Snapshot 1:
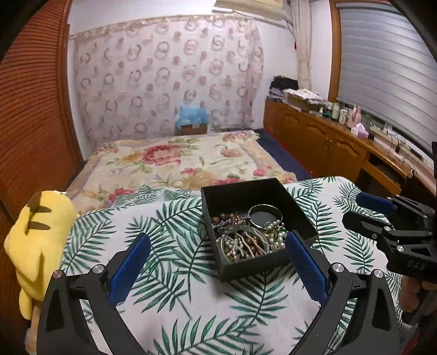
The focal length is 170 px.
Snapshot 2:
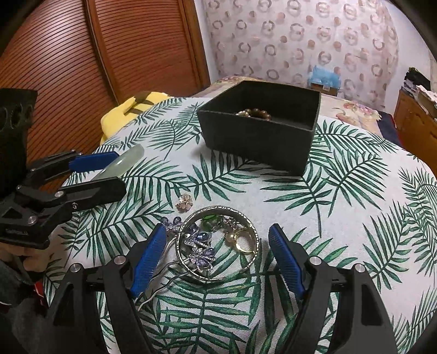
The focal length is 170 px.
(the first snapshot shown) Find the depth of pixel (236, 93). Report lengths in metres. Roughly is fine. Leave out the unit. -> 1.84
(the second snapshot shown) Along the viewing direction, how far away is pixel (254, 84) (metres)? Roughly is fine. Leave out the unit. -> 0.23
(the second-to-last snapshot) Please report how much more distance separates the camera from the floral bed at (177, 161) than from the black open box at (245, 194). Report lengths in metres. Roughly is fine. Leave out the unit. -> 0.72
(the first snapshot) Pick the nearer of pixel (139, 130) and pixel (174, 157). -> pixel (174, 157)
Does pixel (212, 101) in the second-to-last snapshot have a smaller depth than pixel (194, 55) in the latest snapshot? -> No
